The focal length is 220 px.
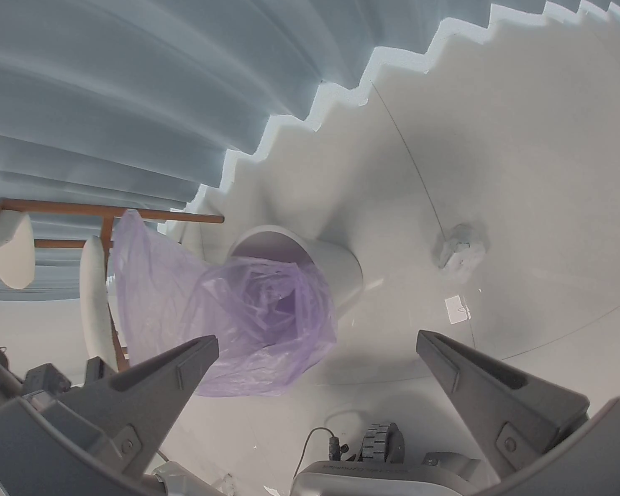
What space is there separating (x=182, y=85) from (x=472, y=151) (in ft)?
2.135

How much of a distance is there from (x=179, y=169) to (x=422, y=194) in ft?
2.226

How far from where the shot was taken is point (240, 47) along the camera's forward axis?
30.4 cm

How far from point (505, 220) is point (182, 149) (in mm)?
841

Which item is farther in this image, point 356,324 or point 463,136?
point 356,324

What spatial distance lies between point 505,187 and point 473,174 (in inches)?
2.75

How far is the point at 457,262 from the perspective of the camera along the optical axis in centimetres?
34.1

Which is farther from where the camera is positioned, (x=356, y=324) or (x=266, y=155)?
(x=266, y=155)

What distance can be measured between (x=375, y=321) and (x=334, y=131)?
0.486 metres

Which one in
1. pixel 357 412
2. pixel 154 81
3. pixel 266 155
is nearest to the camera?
pixel 154 81

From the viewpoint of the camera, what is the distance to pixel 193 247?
0.865 meters

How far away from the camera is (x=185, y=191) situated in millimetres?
772

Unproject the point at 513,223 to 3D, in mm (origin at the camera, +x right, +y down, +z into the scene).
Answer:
(390, -41, 317)

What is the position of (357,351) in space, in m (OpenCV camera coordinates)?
(0.114, 0.254, 0.496)

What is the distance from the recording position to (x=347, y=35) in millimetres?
327

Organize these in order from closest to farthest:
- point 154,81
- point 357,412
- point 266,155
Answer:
1. point 154,81
2. point 357,412
3. point 266,155

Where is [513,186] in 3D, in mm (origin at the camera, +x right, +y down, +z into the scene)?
(396, -113, 311)

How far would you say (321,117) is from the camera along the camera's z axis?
1.778 feet

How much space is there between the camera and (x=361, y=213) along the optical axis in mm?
495

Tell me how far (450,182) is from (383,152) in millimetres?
165

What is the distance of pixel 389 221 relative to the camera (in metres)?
0.460

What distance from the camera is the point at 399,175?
17.39 inches

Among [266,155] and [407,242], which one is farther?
[266,155]
